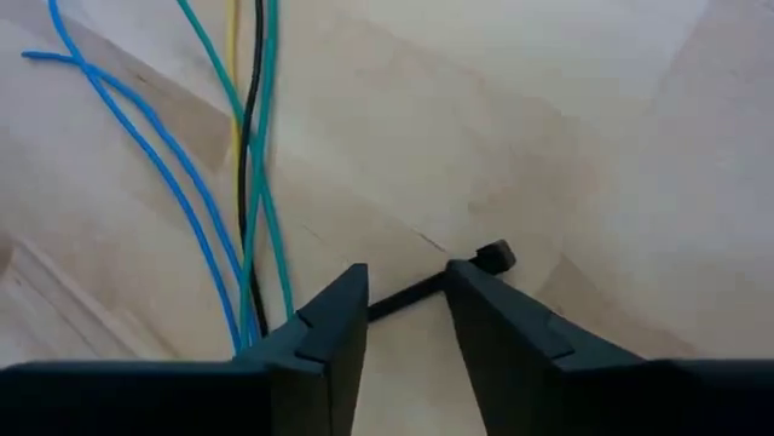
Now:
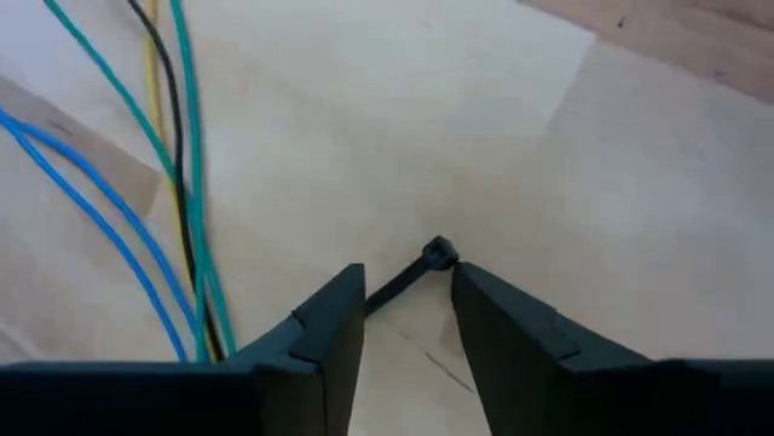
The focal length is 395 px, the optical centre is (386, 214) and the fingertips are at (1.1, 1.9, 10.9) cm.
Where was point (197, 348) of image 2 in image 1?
[243, 303]
